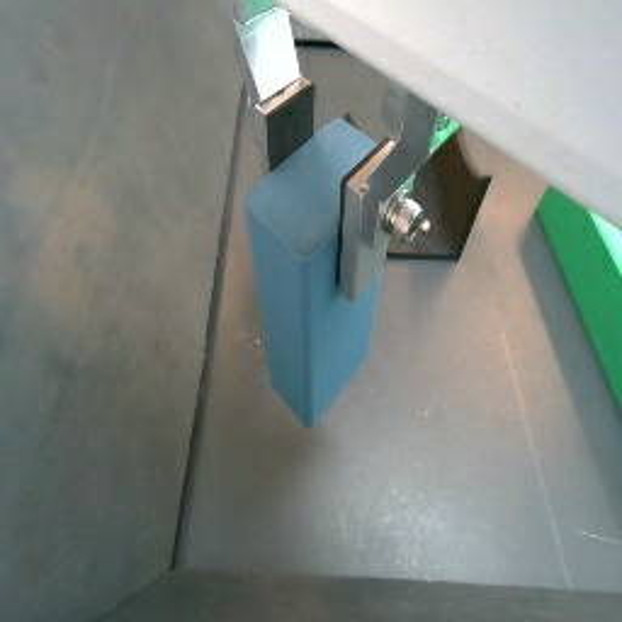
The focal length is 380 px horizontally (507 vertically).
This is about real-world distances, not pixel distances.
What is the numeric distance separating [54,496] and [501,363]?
0.317 m

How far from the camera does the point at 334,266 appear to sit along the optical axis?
0.133m

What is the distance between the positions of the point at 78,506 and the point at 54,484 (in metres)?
0.015

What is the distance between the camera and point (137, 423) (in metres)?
0.241

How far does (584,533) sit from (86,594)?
307mm

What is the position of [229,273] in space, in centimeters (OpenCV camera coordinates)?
(-6.8, -2.6, 34.6)

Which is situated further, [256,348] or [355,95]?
[355,95]

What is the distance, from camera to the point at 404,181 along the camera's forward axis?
100 millimetres

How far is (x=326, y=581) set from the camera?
23.3 centimetres

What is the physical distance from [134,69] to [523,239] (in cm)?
38.6

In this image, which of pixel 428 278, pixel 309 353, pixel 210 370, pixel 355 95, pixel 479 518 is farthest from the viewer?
pixel 355 95

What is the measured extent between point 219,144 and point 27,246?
0.702 ft

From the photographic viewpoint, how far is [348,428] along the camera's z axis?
0.283 metres

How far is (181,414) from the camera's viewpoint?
266 millimetres

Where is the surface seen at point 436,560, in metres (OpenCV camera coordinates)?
(0.086, 0.121, 0.244)

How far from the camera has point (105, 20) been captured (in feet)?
1.065

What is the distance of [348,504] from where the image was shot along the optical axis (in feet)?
0.849

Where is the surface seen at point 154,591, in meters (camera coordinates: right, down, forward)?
(-0.084, 0.118, 0.210)

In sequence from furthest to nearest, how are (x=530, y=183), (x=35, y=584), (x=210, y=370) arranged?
(x=530, y=183) → (x=210, y=370) → (x=35, y=584)

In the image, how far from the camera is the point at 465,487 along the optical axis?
0.265 m

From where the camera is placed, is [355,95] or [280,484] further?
[355,95]

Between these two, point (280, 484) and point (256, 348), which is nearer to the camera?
point (280, 484)

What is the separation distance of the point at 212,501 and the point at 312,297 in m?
0.174
